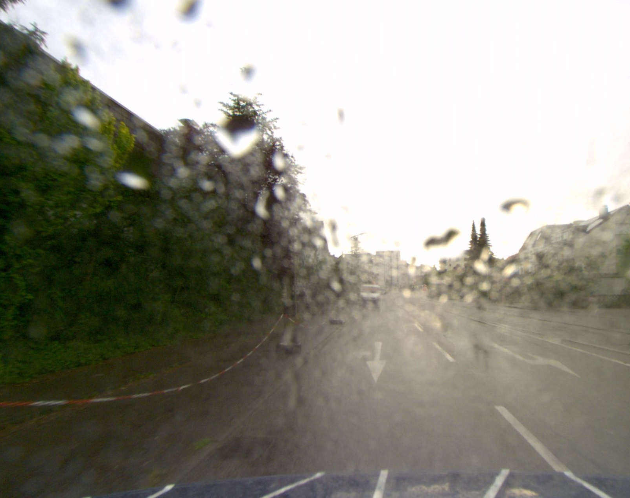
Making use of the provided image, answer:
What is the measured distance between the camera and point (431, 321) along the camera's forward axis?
17248 millimetres

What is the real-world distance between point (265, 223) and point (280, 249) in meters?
1.86

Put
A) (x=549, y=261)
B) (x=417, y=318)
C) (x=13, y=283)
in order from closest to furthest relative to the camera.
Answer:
(x=13, y=283)
(x=417, y=318)
(x=549, y=261)

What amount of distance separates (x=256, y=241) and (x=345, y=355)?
698 cm

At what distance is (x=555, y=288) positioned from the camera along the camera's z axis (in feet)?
78.8

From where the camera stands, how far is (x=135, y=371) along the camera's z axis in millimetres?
7751

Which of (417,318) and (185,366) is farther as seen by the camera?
(417,318)

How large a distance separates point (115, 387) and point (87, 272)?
18.0ft

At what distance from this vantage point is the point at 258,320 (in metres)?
18.2

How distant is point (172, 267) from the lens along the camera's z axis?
10.7 m

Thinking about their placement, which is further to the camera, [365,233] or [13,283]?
[365,233]

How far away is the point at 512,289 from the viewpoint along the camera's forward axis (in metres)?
39.7

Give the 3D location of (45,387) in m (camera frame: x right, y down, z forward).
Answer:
(-4.43, 2.40, 6.88)

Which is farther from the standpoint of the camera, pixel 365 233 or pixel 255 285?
pixel 365 233

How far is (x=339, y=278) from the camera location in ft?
98.9

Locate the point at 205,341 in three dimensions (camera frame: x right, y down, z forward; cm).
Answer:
(-341, 306, 1238)

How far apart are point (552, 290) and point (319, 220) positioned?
102 feet

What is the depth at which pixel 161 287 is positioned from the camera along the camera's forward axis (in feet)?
39.6

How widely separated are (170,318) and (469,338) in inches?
366

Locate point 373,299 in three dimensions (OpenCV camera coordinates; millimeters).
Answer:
(5708, 4770, 32685)

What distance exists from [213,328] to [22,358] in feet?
22.2

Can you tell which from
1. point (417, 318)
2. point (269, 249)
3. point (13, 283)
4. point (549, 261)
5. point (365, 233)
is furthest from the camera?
point (549, 261)

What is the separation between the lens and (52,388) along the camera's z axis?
6.76 m
